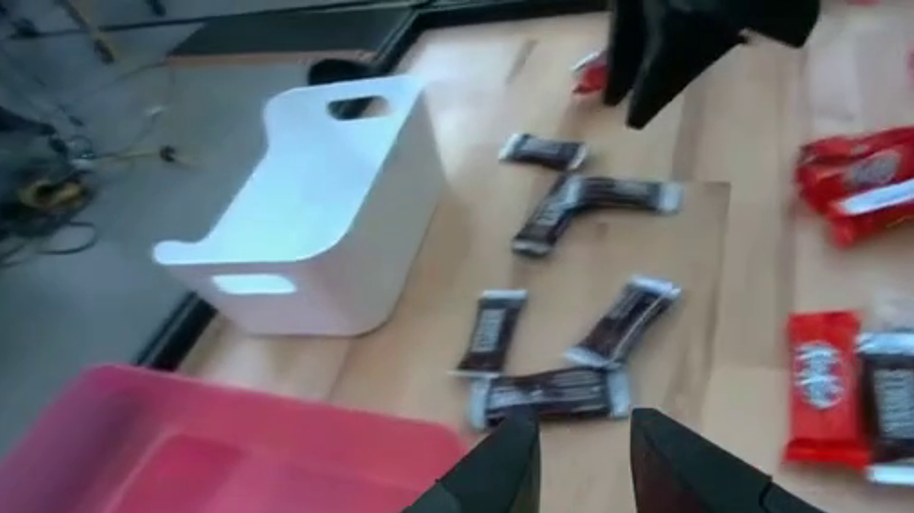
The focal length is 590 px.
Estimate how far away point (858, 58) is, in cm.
46.7
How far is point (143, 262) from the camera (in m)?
2.063
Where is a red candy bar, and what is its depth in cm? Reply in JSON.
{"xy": [826, 436], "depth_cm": 27.3}
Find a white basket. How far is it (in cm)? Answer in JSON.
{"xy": [297, 264], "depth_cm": 33.1}
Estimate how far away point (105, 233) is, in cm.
224.7
